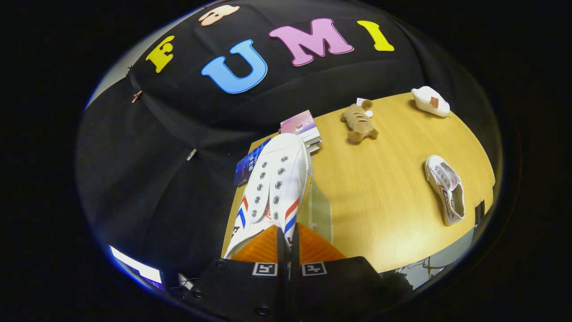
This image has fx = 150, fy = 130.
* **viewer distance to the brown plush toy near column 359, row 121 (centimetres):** 48.3
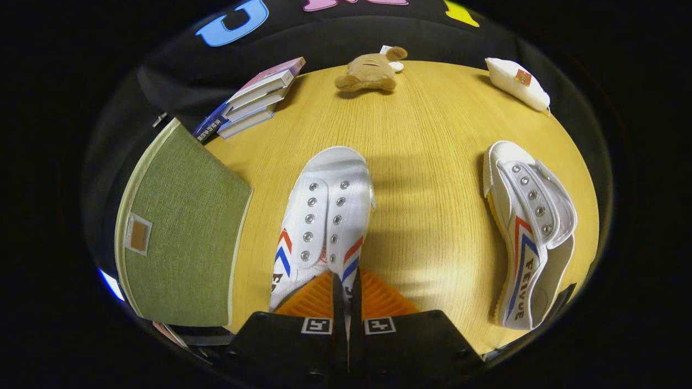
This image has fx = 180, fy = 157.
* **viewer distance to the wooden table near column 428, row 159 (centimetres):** 20.5
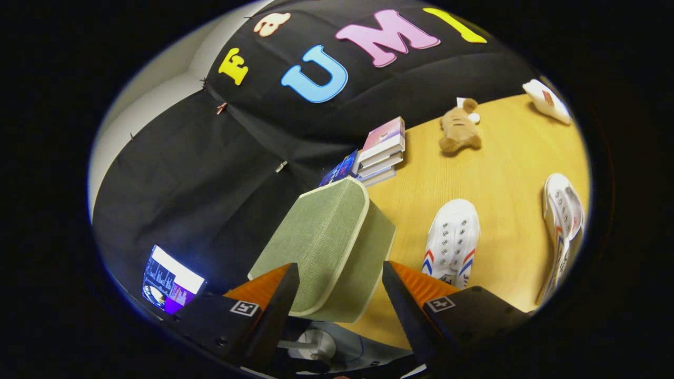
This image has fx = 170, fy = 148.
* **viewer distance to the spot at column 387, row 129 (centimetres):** 57.2
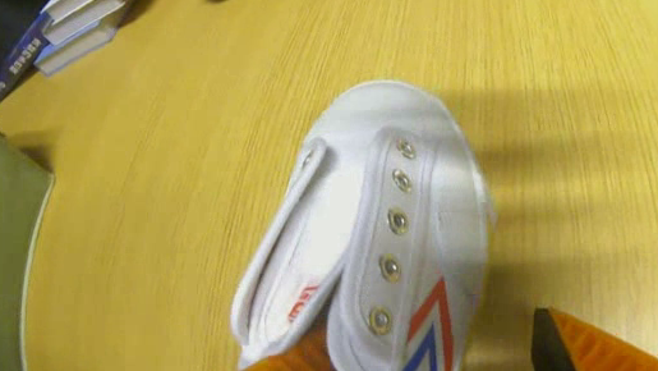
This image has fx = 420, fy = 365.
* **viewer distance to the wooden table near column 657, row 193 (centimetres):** 14.5
